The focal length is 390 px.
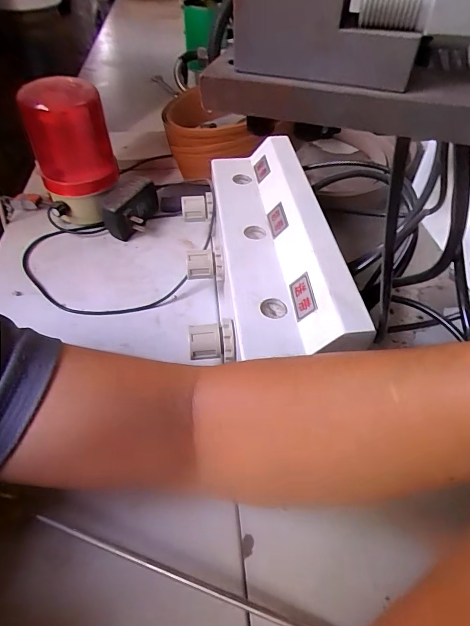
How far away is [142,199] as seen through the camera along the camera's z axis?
49.1 centimetres

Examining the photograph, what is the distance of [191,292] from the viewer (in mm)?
434

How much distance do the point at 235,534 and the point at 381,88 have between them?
27.9cm

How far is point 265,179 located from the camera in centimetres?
42.9

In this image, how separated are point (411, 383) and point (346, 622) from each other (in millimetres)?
165

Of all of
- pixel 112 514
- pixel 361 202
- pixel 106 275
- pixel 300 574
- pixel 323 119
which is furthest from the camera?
pixel 361 202

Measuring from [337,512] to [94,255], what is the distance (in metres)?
0.386

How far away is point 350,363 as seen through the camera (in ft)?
0.709

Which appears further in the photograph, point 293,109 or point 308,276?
point 308,276

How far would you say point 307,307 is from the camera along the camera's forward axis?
11.90 inches

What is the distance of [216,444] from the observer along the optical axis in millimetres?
241

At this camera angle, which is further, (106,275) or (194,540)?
(106,275)

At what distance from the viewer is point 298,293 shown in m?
0.316

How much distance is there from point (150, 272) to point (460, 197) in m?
0.327

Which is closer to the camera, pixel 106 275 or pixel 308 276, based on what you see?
pixel 308 276

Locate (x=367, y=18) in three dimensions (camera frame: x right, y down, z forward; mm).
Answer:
(40, -90, 119)

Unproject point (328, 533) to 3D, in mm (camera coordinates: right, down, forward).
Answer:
(65, 155, 274)

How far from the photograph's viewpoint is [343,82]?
130 millimetres

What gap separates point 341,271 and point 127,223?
28.8 cm

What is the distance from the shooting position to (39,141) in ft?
1.467

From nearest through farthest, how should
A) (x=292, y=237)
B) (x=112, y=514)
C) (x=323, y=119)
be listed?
(x=323, y=119) → (x=112, y=514) → (x=292, y=237)

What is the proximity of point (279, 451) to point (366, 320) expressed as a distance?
10.9 centimetres

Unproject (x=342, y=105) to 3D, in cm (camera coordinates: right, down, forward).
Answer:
(3.6, -7.0, 13.2)
